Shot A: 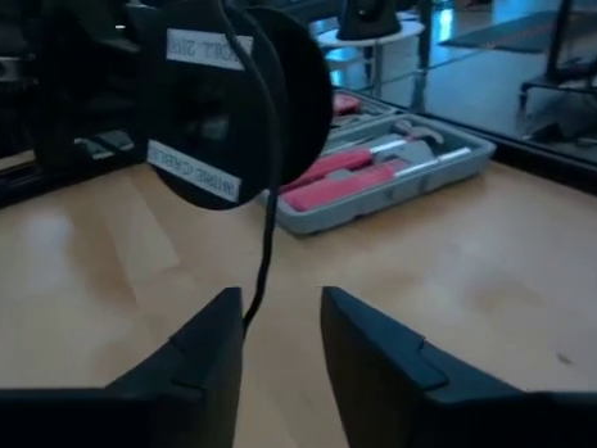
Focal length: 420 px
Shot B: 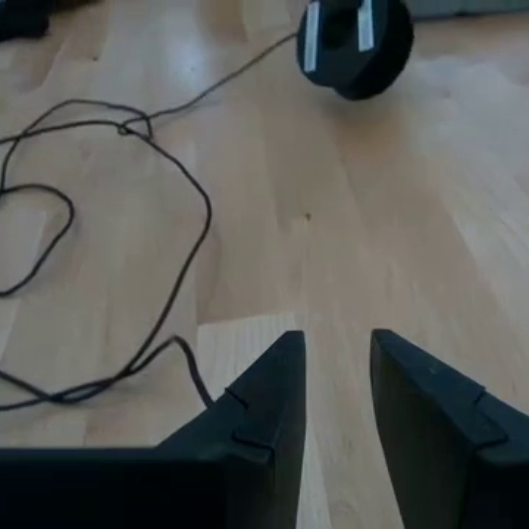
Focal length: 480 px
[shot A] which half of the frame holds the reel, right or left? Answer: left
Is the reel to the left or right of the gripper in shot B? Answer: right
